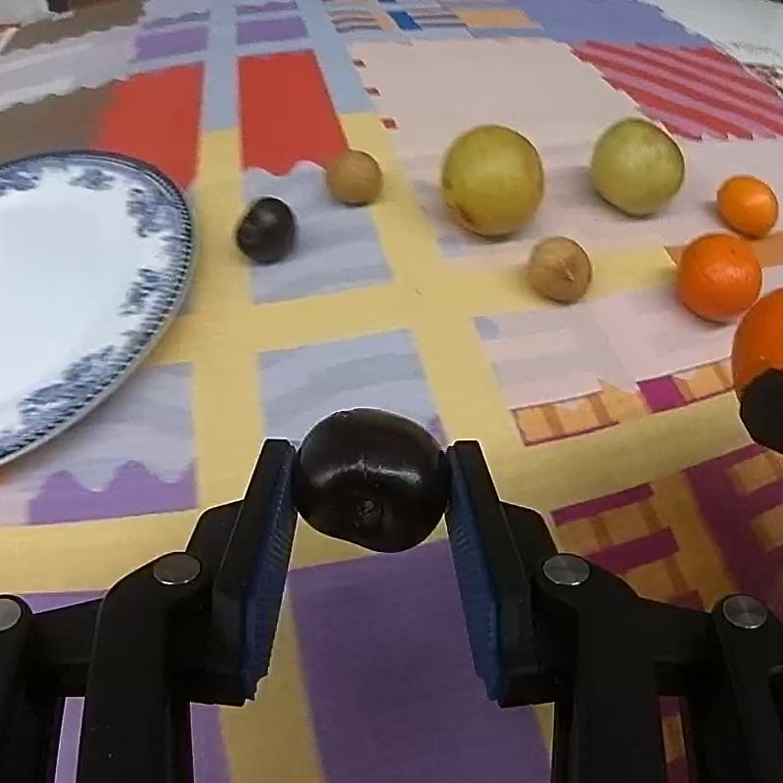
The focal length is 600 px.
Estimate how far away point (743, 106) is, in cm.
40.8
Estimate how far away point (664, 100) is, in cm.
40.0
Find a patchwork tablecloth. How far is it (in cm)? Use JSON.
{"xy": [377, 668], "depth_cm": 14.8}
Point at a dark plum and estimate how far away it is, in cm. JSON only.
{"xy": [370, 492], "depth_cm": 10.7}
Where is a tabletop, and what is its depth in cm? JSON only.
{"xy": [122, 551], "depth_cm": 17.0}
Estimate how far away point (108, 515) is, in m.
0.18
